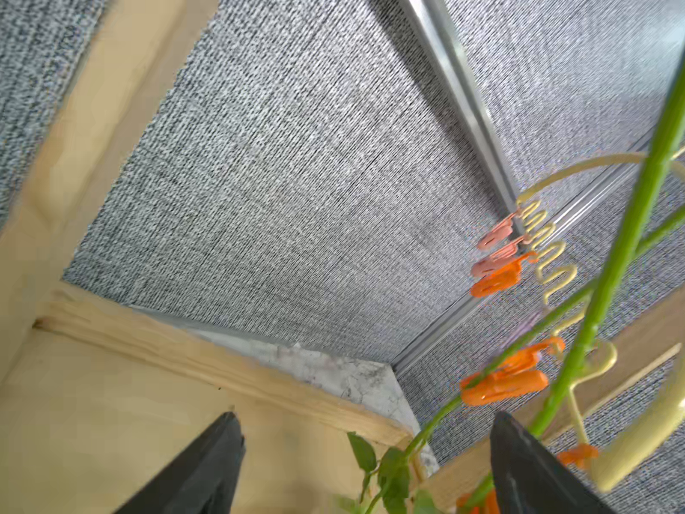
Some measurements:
does the point at [489, 37] sit further than 16 cm away from the lens
Yes or no? Yes
Range to the point at [414, 298] (cm)? Leave out the unit. 67.8
If I drew a straight line from the point at [519, 121] to the point at [414, 298], how long would it be (cm)? Leave out the unit. 39.2
Guess how far the point at [674, 237] is from the lens. (in cm) Leave out the unit. 53.9
Is the point at [93, 354] farther from the camera than the point at [174, 472]? Yes or no? Yes
is the point at [519, 121] further away than 110 cm from cam
Yes or no? No
